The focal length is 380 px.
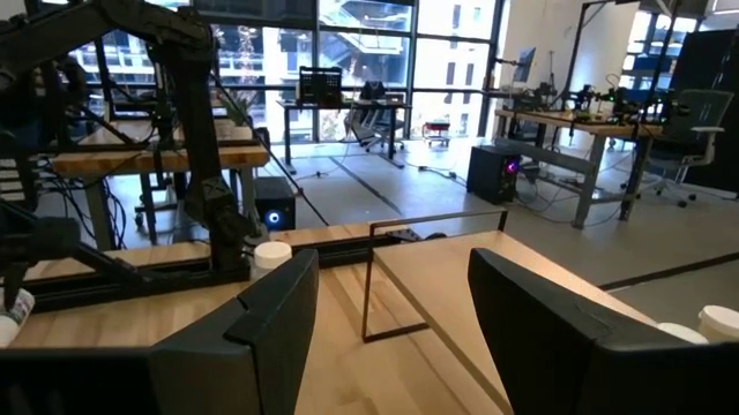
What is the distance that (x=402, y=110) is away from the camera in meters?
5.149

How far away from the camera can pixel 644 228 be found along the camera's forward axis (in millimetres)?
3074

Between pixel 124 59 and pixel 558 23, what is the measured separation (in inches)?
165.02

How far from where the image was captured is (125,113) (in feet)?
7.278

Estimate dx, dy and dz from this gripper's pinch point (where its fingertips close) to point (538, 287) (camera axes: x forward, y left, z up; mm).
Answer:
(-29, -26, 0)

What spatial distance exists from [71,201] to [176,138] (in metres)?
0.480

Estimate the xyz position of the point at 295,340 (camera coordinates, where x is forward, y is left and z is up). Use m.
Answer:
(0.080, 0.016, -0.030)

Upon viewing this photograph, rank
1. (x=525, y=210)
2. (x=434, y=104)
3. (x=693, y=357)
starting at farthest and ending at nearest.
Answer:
(x=434, y=104) → (x=525, y=210) → (x=693, y=357)

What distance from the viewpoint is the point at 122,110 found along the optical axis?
2.201 m

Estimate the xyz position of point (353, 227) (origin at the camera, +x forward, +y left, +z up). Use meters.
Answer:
(0.894, 0.032, -0.059)

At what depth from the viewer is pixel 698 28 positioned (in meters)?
3.860

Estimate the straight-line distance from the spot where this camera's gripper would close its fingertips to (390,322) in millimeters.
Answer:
481

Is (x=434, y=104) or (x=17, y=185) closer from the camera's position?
(x=17, y=185)

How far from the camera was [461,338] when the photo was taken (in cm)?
31.4

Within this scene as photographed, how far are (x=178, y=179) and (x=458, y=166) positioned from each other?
302.7cm

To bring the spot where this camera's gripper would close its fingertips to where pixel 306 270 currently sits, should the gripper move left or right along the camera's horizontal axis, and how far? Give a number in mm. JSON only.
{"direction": "left", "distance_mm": 25}

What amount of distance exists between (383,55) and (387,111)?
2.368 ft

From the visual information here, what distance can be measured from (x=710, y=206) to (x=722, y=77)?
1224 mm

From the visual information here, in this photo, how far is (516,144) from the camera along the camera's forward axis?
11.677 ft

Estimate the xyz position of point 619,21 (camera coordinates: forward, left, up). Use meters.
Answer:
(3.404, -2.328, 1.679)

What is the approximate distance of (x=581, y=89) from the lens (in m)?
3.656

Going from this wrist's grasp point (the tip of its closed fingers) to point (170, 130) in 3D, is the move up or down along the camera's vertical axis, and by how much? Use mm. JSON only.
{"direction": "up", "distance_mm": 319}

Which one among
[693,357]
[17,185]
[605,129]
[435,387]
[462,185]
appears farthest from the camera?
[462,185]

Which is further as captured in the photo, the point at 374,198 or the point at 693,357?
the point at 374,198

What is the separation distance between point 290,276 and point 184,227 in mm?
2775

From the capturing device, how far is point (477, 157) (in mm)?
3606

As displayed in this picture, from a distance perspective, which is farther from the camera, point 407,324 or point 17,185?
point 17,185
